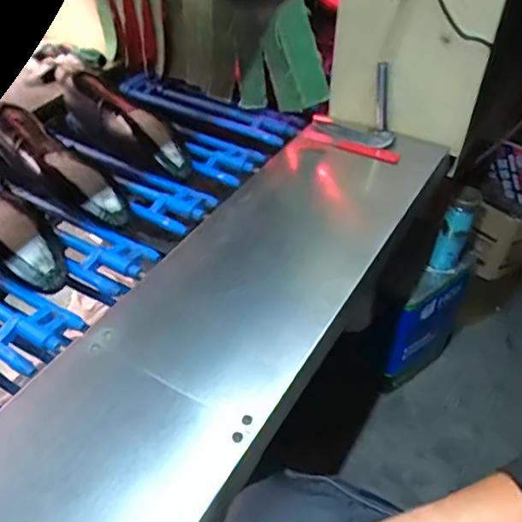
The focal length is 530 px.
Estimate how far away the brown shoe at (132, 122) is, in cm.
92.0
